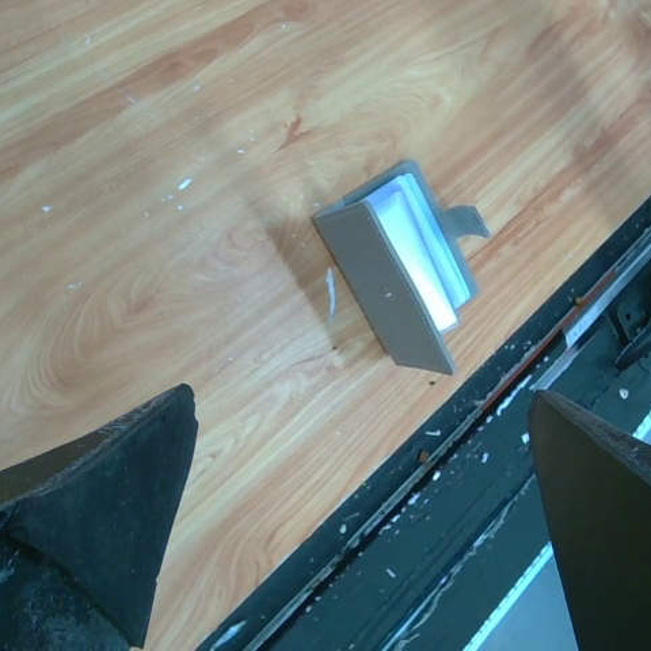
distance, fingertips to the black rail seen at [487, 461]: 30.5 centimetres.
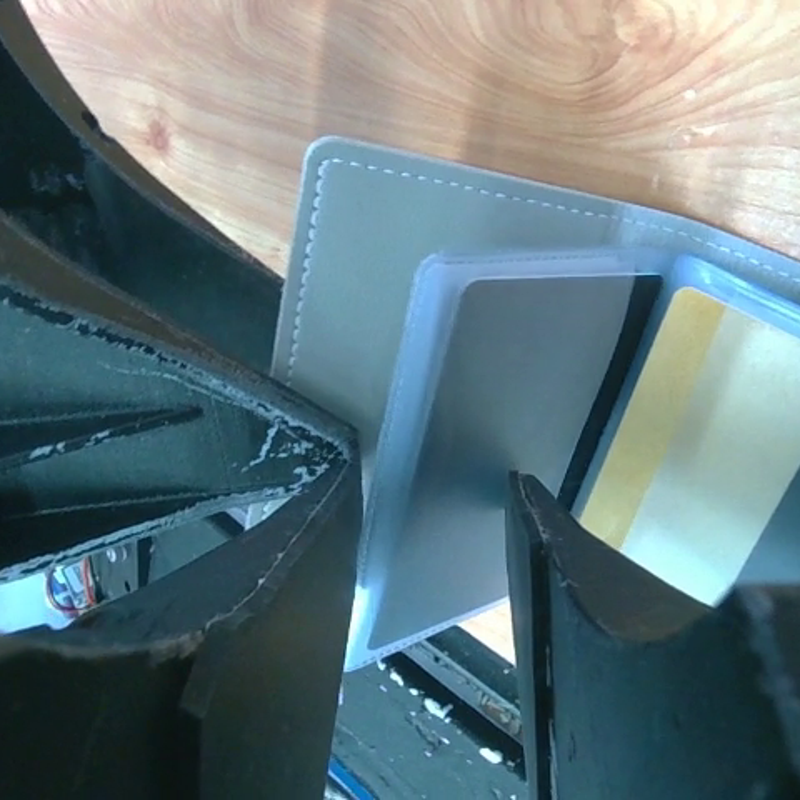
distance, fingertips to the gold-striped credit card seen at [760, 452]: 6.7 centimetres.
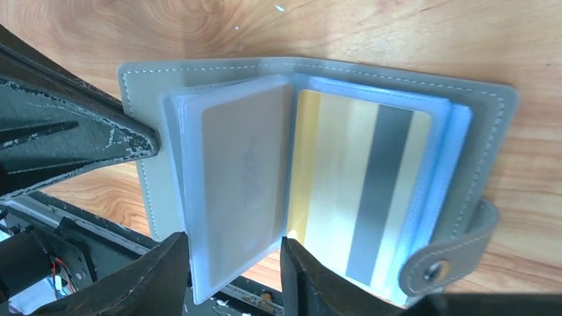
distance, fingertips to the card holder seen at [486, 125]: 10.3 centimetres.
